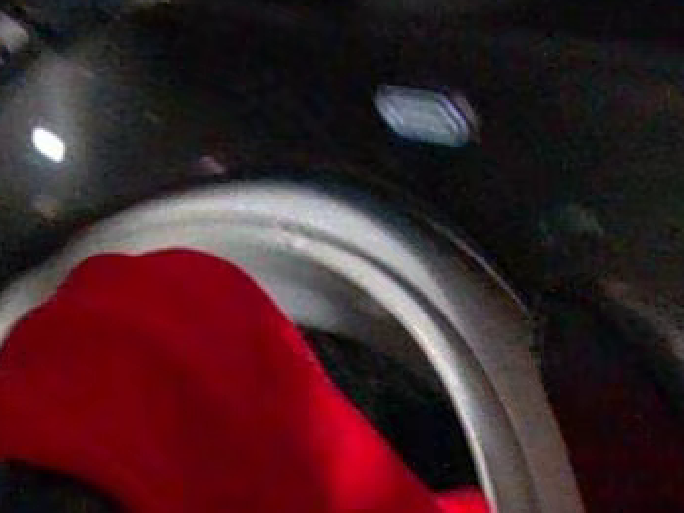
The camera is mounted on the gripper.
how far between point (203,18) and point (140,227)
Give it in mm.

It comes to 121 millimeters.

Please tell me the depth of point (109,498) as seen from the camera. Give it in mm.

Estimated at 69 millimeters.

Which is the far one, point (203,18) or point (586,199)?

I think point (203,18).

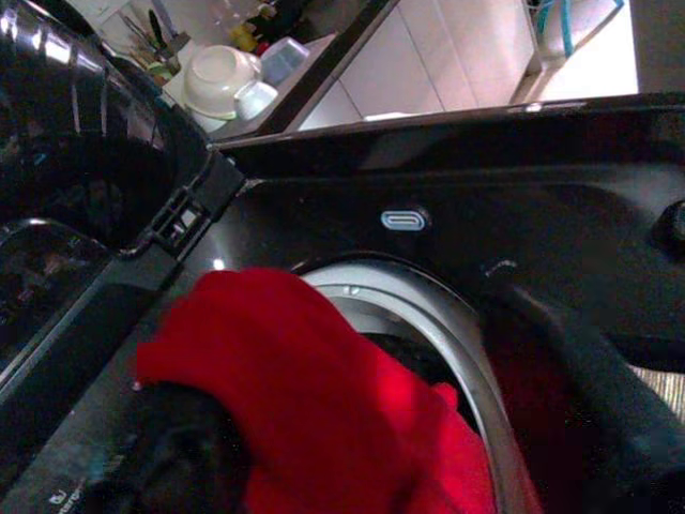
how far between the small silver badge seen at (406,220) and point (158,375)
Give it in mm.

It comes to 288 millimeters.

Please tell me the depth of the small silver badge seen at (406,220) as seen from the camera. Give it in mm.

Estimated at 341 millimeters.

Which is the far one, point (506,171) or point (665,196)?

I think point (506,171).

